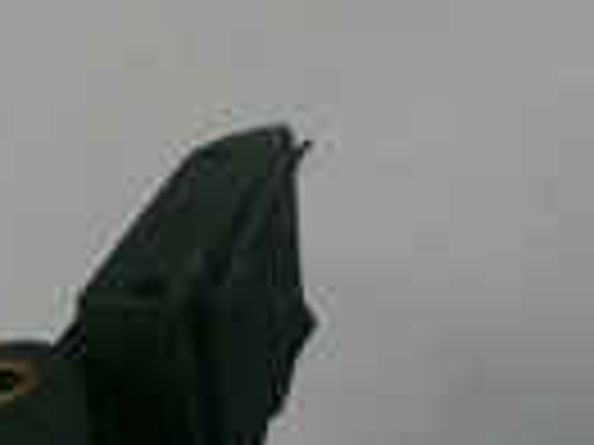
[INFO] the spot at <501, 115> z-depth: 177 mm
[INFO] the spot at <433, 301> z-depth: 156 mm
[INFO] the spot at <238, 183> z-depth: 90 mm
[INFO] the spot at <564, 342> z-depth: 142 mm
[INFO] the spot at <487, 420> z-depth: 139 mm
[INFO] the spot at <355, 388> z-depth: 151 mm
